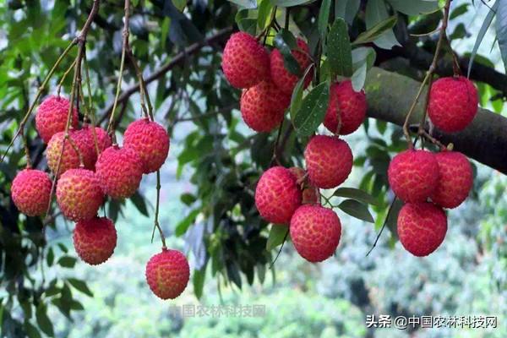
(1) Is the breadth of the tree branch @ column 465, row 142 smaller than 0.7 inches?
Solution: no
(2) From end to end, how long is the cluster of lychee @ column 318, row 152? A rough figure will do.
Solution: About 5 inches, I think.
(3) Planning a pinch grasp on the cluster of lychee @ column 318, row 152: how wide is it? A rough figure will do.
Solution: Maybe 3 inches.
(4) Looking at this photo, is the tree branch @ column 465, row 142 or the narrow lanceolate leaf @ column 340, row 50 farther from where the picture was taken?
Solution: The farther one is the tree branch.
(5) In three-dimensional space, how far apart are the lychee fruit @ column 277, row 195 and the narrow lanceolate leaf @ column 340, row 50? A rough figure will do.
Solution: About 4 inches apart.
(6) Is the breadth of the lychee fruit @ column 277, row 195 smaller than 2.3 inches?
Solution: yes
